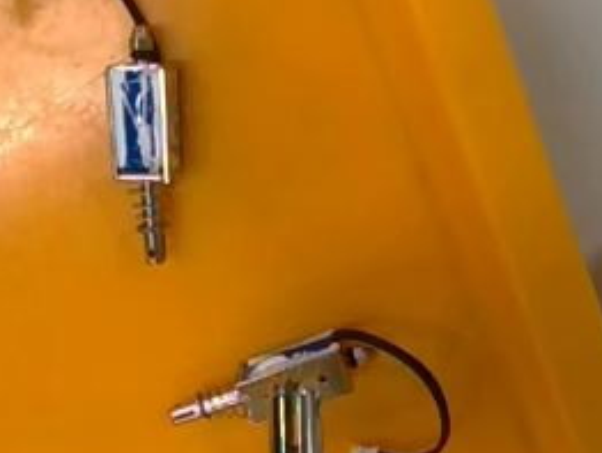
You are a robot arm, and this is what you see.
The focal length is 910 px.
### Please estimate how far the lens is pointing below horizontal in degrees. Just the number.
78

